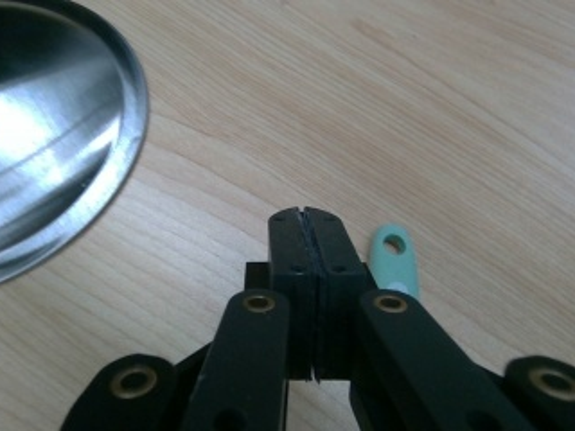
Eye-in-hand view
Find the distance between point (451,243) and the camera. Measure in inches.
5.9
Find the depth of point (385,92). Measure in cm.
17.4
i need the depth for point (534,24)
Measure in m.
0.198
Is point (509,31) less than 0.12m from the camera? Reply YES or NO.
NO.
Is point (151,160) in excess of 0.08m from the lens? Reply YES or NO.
YES.
